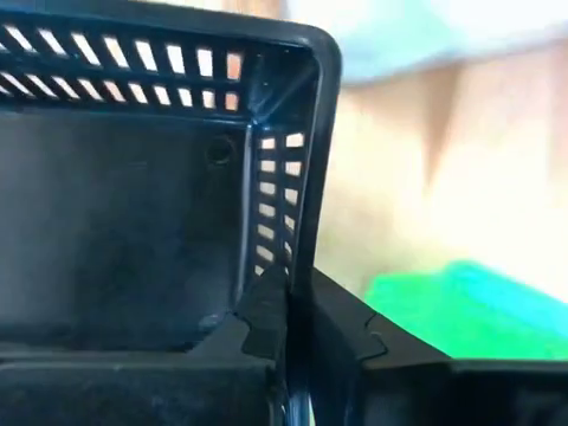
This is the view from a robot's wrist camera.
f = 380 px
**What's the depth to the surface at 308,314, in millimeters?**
86 mm.

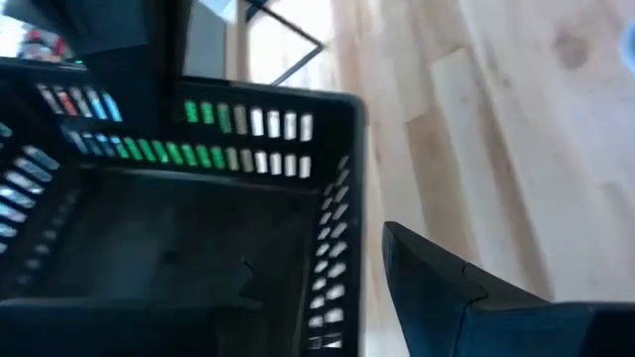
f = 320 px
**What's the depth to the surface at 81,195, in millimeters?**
183 mm.

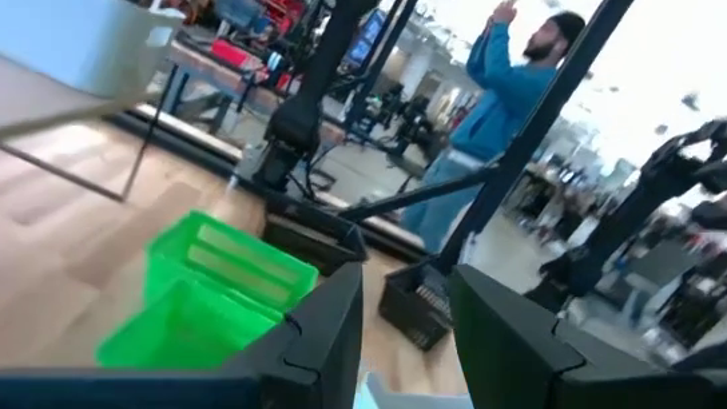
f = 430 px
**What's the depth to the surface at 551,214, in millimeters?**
3998 mm.

